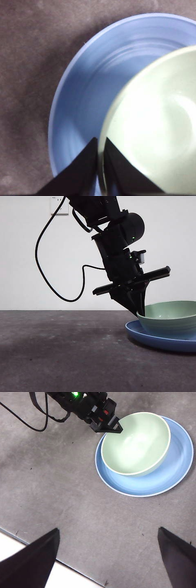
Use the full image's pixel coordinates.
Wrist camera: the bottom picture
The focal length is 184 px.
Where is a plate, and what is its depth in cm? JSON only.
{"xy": [179, 470], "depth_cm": 36.8}
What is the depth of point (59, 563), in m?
0.356
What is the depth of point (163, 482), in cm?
36.7
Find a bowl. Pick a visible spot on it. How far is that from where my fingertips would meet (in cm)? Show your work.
Where the fingertips would meet: at (110, 533), depth ~ 12.3 cm
Bowl: at (135, 443), depth ~ 41.1 cm
Forward = object depth - fingertip depth = 41.1 - 12.3 = 28.8 cm
Right of the fingertips ~ 5.9 cm
Down from the fingertips ~ -13.2 cm
Straight-line distance = sqrt(forward**2 + right**2 + down**2) = sqrt(28.8**2 + 5.9**2 + (-13.2)**2) = 32.2 cm
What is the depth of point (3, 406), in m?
0.587
